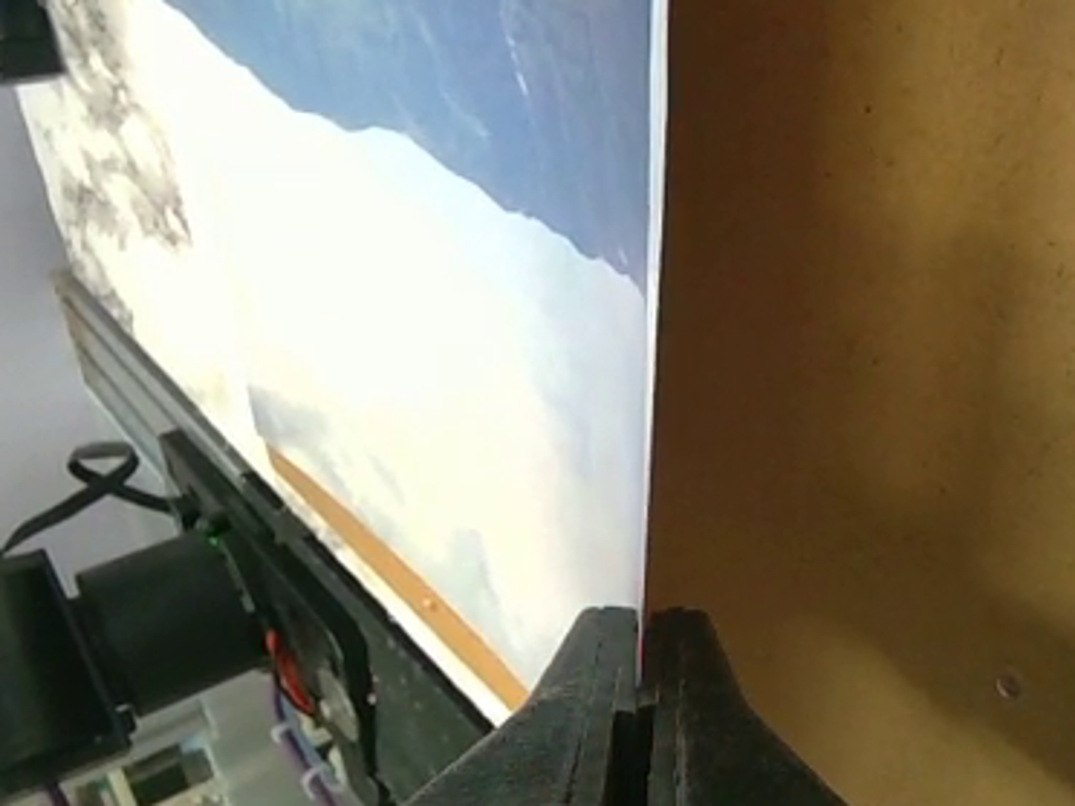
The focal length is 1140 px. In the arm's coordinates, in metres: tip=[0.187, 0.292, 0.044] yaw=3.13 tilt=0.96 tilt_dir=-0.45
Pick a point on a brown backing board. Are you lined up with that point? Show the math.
Brown backing board: pixel (975, 21)
Where the gripper would land, going straight down: (780, 579)
Offset right in the image ≈ 0.025 m
Offset up in the image ≈ 0.076 m
Image right, in the arm's axes = (cos(yaw), sin(yaw)) = (cos(3.13), sin(3.13)) = (-1.000, 0.012)
Image up, in the arm's axes = (-sin(yaw), cos(yaw)) = (-0.012, -1.000)
Move = offset right × image right + offset up × image up = 0.025 × (-1.000, 0.012) + 0.076 × (-0.012, -1.000) = (-0.026, -0.076) m
Target = tip + move = (0.187, 0.292) + (-0.026, -0.076) = (0.161, 0.216) m
Length of the move = √((-0.026)² + (-0.076)²) = 0.080 m
Lined up (within 0.02 m)? 0.080 ≥ 0.02, so no
